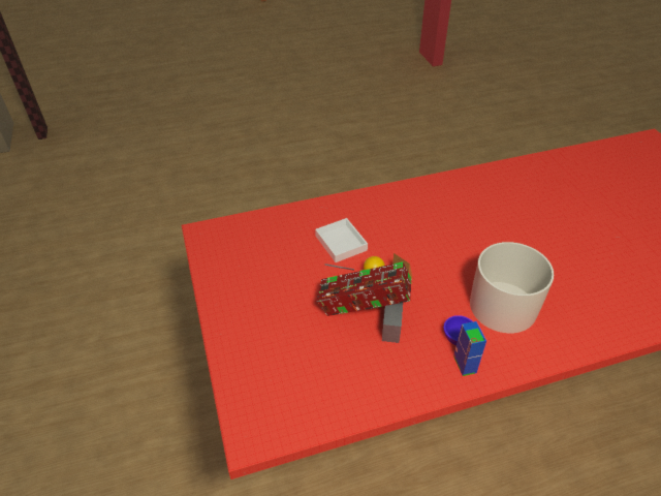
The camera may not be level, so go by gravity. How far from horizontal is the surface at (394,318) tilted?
Roughly 0°
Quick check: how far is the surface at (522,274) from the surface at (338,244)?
Roughly 14.5 in
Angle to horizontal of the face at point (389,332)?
Roughly 90°
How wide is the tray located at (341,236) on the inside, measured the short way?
Roughly 2.7 in
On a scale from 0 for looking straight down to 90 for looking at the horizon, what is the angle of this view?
Roughly 45°
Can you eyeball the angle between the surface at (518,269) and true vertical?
Roughly 1°
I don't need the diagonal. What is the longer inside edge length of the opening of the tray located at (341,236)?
Roughly 3.3 in
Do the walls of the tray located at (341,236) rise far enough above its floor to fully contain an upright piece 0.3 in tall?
Yep
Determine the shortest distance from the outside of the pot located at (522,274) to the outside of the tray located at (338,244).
Roughly 9.0 in
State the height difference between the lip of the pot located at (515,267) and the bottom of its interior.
Roughly 4.1 in
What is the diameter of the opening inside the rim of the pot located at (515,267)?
Roughly 4.8 in
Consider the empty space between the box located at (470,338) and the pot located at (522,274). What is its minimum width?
Roughly 2.9 in
